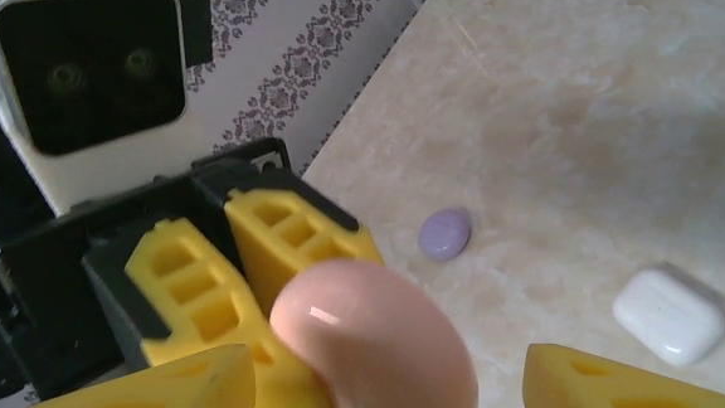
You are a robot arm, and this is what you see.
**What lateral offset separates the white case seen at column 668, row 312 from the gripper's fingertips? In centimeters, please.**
Right: 17.1cm

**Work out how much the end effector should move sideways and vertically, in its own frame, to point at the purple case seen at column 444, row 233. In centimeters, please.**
Right: 5.4cm / down: 16.6cm

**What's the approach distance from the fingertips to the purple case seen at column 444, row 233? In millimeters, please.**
316mm

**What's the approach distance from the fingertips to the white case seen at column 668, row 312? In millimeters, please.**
164mm

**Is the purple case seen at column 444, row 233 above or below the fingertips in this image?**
Above

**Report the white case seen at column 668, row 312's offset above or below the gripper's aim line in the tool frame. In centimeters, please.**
Down: 12.9cm

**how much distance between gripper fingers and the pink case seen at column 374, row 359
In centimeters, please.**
0.4cm

